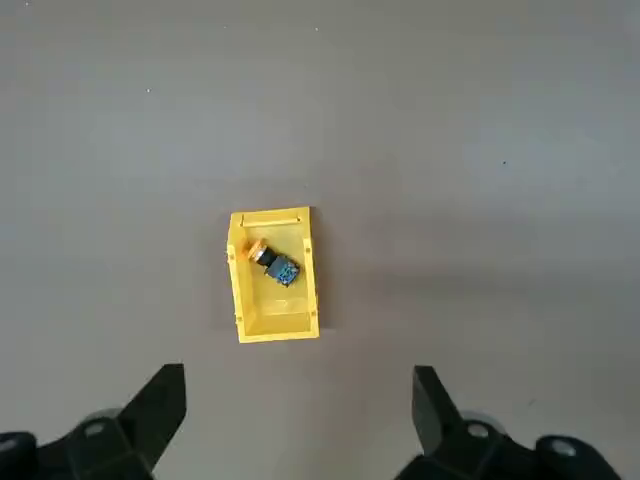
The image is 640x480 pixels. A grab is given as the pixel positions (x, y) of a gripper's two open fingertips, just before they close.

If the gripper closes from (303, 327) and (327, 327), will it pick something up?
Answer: No

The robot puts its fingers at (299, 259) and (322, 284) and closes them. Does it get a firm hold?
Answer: No

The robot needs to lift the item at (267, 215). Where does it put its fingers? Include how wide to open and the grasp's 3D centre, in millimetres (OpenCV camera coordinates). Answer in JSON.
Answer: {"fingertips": [[260, 269], [318, 264]], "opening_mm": 90, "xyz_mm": [-49, 33, 598]}

